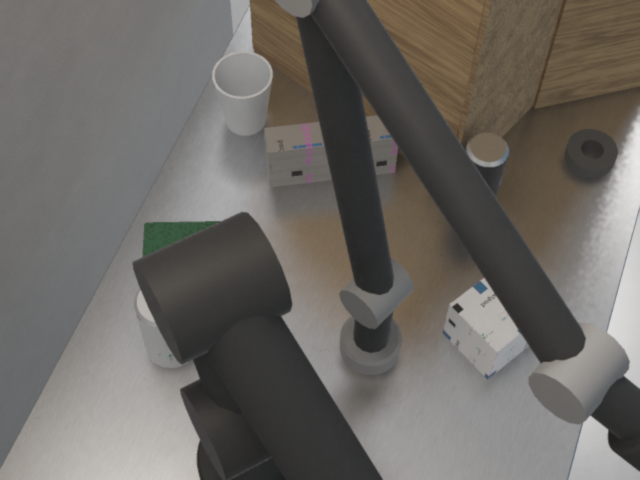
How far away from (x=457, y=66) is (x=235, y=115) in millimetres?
341

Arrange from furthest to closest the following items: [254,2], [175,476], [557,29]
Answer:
[254,2], [557,29], [175,476]

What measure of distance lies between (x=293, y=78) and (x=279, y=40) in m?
0.068

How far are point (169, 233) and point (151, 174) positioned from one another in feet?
1.363

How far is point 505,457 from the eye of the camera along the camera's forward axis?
1323 millimetres

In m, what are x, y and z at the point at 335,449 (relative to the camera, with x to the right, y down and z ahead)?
(0.015, 0.200, 1.062)

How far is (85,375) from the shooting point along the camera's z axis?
137.0 cm

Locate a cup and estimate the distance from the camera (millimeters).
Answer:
[243, 82], 1549 millimeters

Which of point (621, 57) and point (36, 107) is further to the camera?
point (621, 57)

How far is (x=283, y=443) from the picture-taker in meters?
1.055

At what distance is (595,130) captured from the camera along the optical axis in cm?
154.7

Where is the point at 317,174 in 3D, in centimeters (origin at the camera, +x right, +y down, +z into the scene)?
(-0.3, -8.9, 150.3)

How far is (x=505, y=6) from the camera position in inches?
49.11

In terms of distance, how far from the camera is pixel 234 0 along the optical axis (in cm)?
254.2

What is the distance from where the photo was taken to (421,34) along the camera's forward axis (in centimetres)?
132.1

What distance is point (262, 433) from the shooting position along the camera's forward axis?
106.3 centimetres

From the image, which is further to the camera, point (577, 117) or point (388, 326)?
point (577, 117)

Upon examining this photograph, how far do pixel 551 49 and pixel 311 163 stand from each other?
0.353 m
